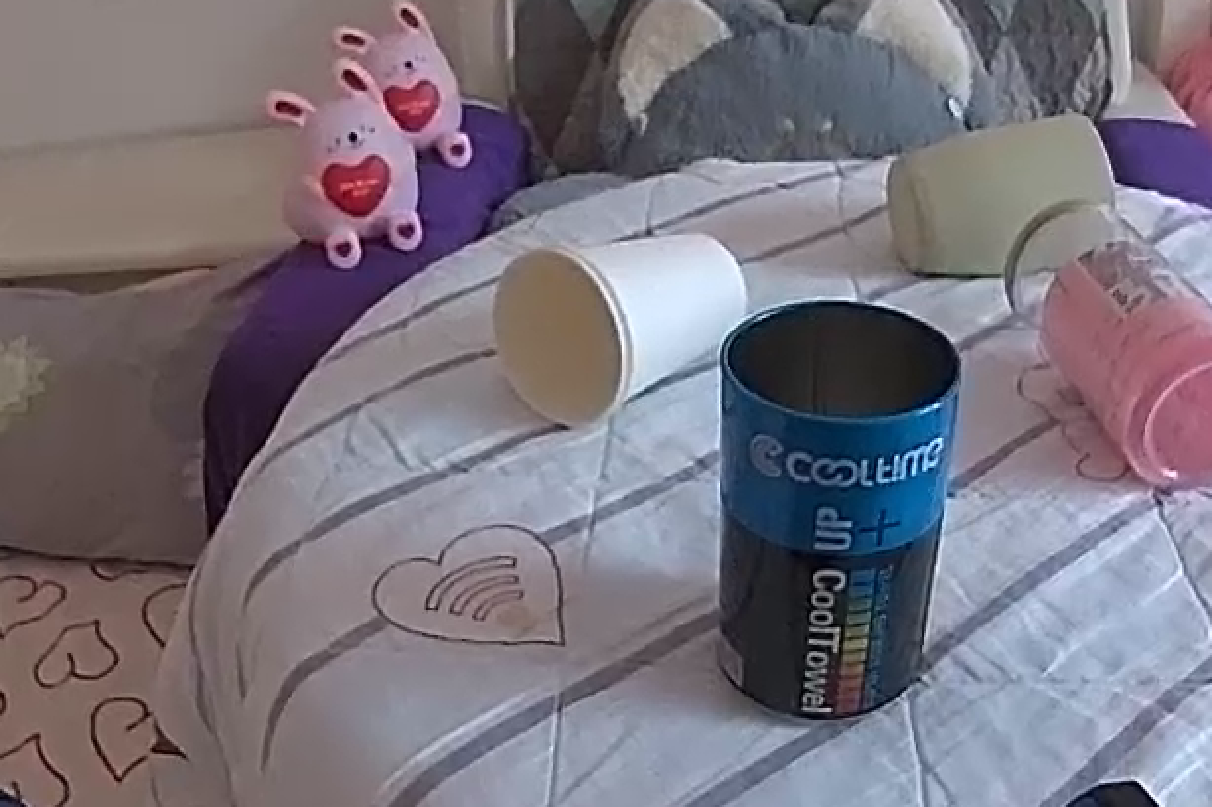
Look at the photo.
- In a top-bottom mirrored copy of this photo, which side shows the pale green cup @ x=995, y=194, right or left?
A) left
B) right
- B
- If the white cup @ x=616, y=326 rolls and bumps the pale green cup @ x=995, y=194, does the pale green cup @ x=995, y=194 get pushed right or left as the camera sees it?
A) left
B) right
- B
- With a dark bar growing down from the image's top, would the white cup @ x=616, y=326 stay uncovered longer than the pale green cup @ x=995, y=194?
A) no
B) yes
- B
